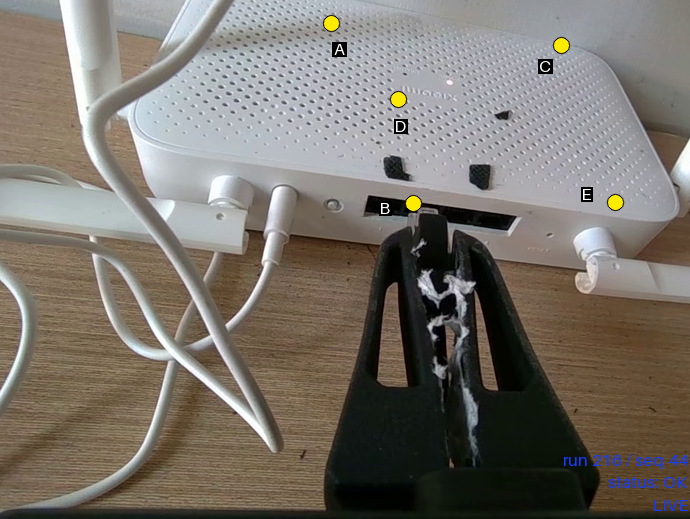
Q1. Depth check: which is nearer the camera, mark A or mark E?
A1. Mark E.

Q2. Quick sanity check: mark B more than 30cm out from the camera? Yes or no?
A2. No.

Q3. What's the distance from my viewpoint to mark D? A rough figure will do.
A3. About 18cm.

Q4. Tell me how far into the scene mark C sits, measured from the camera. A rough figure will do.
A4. About 23cm.

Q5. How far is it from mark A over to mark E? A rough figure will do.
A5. About 14cm.

